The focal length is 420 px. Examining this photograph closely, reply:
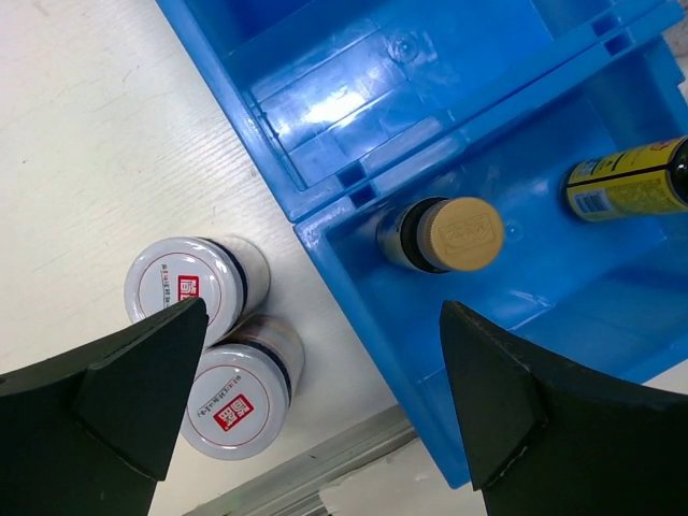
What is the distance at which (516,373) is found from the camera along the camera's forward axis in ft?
0.276

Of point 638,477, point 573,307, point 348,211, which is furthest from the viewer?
point 573,307

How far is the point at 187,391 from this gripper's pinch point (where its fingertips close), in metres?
0.051

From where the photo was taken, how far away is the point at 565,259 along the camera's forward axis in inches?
11.97

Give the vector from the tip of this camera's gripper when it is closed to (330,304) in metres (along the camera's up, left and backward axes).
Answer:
(-0.015, -0.001, -0.165)

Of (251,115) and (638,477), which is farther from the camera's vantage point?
(251,115)

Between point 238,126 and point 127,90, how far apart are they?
16.6 centimetres

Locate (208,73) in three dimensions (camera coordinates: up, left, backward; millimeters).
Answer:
(89, 60, -198)

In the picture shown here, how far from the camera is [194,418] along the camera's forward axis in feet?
0.731

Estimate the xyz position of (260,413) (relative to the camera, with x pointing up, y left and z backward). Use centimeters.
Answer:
(-8.0, 4.0, -22.2)

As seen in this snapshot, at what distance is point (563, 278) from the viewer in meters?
0.305

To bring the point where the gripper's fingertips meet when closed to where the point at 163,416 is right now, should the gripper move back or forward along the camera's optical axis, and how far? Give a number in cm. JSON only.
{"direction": "back", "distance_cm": 3.3}

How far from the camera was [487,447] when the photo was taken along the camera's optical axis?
10.2 centimetres

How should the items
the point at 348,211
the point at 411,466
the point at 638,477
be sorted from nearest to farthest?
the point at 638,477 → the point at 348,211 → the point at 411,466

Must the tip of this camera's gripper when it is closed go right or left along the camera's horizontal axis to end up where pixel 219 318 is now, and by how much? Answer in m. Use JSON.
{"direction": "left", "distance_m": 0.055}

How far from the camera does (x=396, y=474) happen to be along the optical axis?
0.318 meters

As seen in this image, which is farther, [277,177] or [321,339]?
[321,339]

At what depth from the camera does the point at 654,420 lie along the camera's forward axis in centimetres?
4.8

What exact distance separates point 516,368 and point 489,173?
9.64 inches

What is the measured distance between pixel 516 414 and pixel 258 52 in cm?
29.6

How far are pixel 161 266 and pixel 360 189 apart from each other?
0.110 m

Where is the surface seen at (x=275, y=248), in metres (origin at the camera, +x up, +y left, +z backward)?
(0.010, 0.044, -0.312)

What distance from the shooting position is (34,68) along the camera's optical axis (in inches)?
12.13

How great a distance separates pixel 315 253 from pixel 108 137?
8.39 inches

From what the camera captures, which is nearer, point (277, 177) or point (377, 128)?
point (277, 177)

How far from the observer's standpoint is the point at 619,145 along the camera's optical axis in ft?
0.960

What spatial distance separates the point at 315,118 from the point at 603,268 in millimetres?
235
